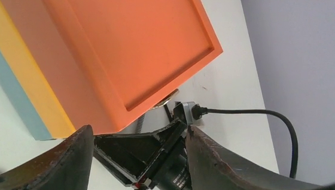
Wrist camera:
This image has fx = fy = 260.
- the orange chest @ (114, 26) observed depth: 19.8 centimetres.
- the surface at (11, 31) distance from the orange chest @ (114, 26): 9.8 centimetres.
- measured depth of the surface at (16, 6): 19.0 centimetres.
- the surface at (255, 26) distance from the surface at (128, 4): 70.7 centimetres.
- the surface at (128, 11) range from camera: 21.0 centimetres.
